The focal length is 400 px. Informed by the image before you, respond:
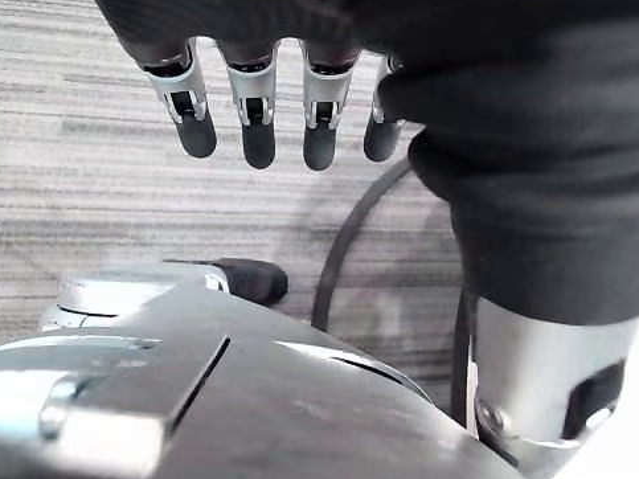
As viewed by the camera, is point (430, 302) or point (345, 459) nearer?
point (345, 459)

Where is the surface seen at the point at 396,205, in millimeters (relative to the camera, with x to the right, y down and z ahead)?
(120, -52, 636)

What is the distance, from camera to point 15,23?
52.5cm

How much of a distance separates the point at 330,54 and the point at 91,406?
0.425 ft

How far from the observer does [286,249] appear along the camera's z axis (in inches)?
22.95

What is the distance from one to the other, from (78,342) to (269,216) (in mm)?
474

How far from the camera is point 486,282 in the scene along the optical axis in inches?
2.96

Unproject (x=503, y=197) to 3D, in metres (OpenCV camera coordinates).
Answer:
(0.027, -0.006, 0.061)

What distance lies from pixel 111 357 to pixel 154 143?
50.8cm

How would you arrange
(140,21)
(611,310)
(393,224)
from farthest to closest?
(393,224) > (140,21) > (611,310)

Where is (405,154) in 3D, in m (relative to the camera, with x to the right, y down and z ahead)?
(0.135, -0.134, 0.649)

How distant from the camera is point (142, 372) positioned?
3.89 inches

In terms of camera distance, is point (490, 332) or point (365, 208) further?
point (365, 208)

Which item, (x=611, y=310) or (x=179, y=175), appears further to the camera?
(x=179, y=175)

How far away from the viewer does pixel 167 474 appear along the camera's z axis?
0.068m

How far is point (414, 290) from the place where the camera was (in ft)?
2.064

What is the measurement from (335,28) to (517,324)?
7.3 centimetres

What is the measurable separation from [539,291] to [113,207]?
562mm

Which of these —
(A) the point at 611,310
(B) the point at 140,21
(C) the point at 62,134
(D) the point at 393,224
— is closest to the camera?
(A) the point at 611,310

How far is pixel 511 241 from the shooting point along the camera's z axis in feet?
0.217

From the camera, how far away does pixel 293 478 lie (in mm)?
69

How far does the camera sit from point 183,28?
10.0 cm
